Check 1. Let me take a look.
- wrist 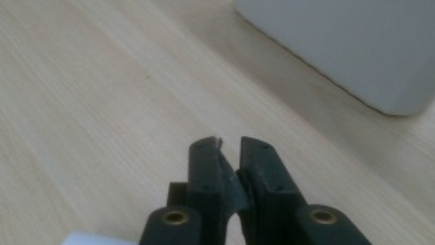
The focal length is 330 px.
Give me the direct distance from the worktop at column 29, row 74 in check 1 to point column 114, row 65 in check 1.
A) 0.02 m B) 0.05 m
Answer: B) 0.05 m
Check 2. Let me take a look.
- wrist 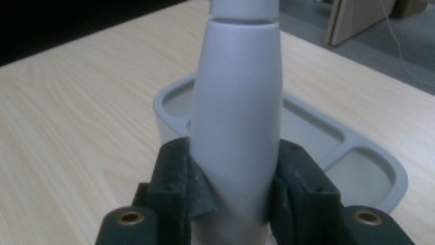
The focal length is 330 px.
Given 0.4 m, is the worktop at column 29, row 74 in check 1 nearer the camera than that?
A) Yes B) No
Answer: A) Yes
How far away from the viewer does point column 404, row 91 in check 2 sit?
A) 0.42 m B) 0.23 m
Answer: A) 0.42 m
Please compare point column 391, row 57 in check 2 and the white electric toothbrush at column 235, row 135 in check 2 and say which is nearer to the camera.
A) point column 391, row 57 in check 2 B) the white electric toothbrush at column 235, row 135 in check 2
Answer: B) the white electric toothbrush at column 235, row 135 in check 2
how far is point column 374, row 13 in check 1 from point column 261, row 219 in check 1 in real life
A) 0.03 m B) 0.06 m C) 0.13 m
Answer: C) 0.13 m
